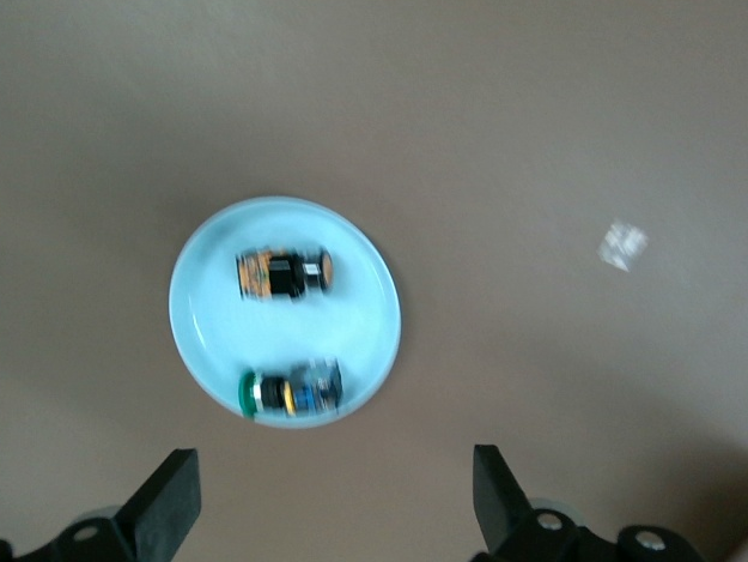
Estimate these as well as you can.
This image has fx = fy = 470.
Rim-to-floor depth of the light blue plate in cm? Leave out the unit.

1.7

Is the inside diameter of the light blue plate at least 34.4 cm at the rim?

no

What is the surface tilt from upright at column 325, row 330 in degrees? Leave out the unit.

89

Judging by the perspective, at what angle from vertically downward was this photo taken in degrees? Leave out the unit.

13

